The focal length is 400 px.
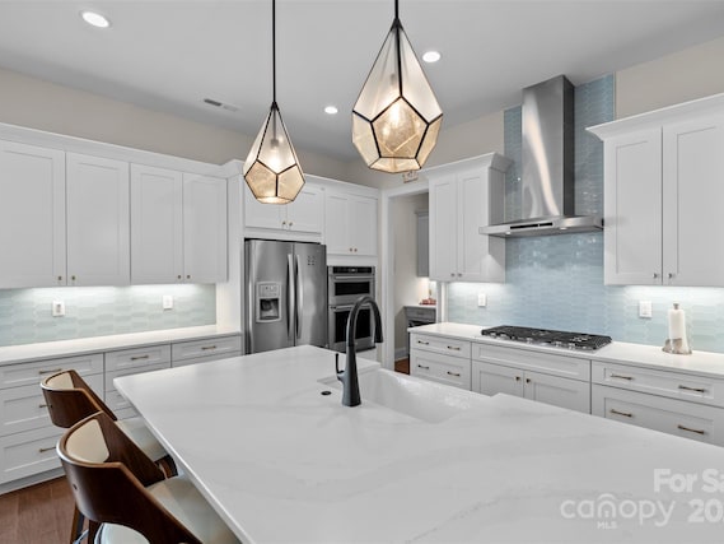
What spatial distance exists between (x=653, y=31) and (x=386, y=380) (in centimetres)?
266

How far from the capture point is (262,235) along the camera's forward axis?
380cm

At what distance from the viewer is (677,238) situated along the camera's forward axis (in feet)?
7.88

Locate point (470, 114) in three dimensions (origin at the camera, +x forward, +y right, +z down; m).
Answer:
(3.75, 1.02, -1.49)

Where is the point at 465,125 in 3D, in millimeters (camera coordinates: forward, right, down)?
(3977, 1034, -1464)

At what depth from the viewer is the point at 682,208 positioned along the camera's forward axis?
2.38 metres

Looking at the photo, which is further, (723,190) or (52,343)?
(52,343)

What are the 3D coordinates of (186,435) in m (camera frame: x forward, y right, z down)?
(1.34, -0.57, 0.53)

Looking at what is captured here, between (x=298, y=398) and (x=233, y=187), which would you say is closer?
(x=298, y=398)

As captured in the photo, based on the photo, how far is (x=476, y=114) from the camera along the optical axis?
3.75 metres

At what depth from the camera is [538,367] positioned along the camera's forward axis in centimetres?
280

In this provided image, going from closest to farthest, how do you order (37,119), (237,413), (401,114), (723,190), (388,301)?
(401,114), (237,413), (723,190), (37,119), (388,301)

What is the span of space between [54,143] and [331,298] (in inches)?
102

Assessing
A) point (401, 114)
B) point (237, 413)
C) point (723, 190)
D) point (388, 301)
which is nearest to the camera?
point (401, 114)

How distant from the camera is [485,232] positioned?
3266 mm

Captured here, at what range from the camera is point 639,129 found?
2.56 m

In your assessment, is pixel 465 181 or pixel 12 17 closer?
pixel 12 17

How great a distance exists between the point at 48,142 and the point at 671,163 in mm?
4181

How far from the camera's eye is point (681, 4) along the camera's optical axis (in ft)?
7.11

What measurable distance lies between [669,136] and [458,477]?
2589mm

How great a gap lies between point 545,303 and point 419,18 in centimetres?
237

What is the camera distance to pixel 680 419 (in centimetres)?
219

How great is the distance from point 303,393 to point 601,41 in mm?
2811
